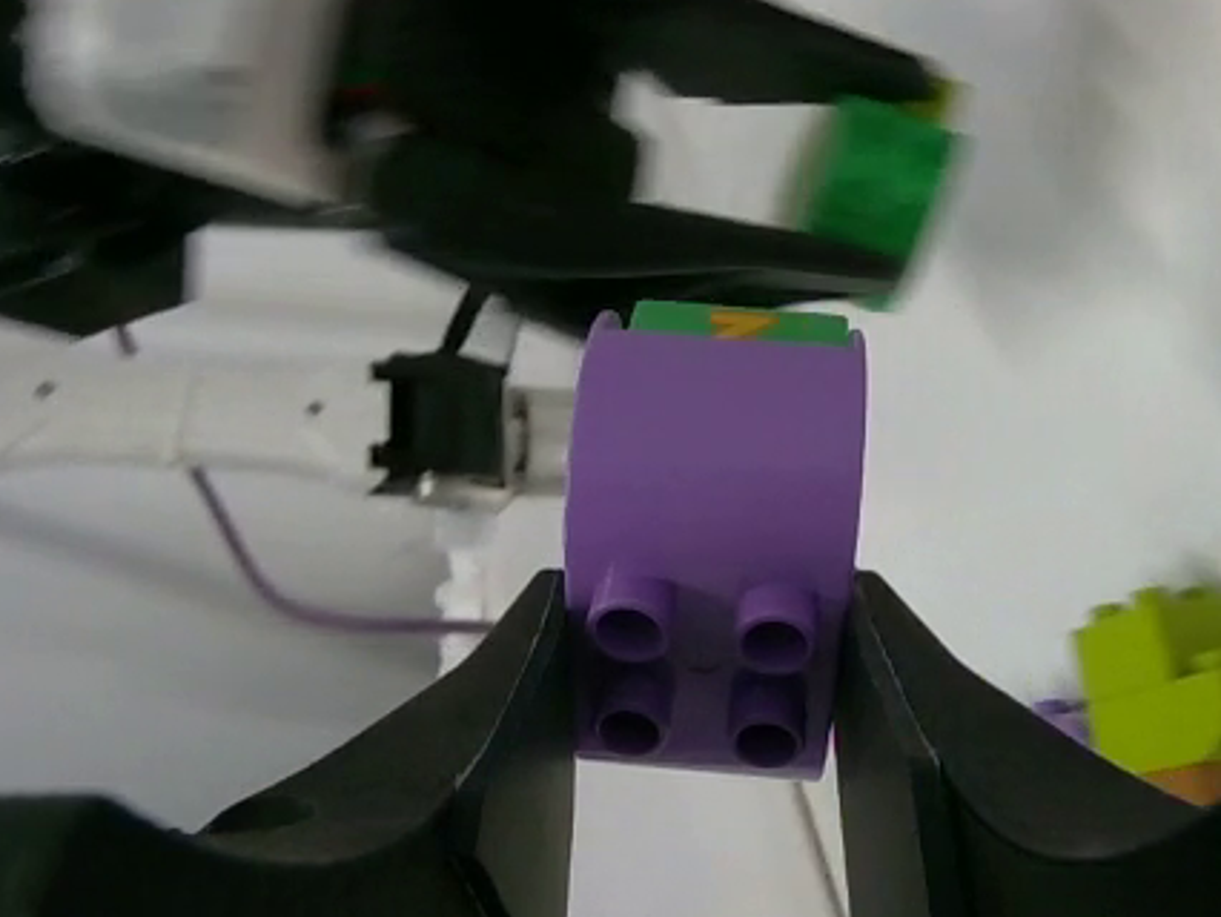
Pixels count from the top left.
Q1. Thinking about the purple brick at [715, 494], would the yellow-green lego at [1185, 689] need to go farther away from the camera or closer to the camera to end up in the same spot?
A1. Closer.

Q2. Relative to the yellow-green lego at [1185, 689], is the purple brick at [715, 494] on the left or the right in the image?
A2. Left.

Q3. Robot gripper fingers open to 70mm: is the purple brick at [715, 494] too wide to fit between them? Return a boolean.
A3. False

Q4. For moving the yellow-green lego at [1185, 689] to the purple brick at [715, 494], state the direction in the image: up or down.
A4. Up.

